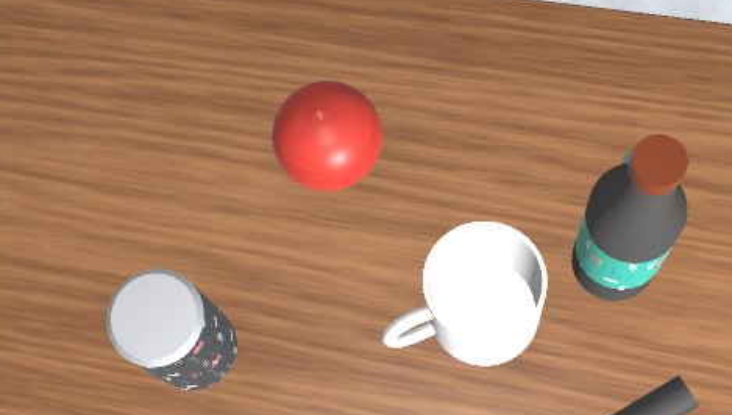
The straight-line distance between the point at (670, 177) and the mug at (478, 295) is 250 mm.
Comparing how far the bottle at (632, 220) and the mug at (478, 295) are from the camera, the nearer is the bottle.
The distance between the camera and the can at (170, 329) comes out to 763 mm.
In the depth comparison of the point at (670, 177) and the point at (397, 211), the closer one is the point at (670, 177).
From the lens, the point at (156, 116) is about 940 mm away.
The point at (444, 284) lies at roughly 876 mm from the camera.
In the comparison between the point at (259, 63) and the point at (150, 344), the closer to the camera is the point at (150, 344).
